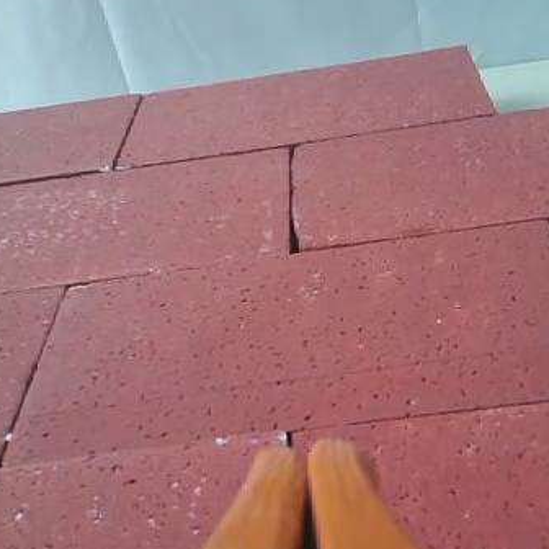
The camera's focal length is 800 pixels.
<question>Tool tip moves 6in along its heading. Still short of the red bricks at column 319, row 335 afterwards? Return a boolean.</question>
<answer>true</answer>
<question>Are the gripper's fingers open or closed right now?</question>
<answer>Closed, or nearly so</answer>
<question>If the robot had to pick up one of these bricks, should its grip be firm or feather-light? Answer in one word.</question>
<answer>Firm</answer>
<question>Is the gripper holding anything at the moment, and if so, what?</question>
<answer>No, there is nothing visible between its fingers.</answer>
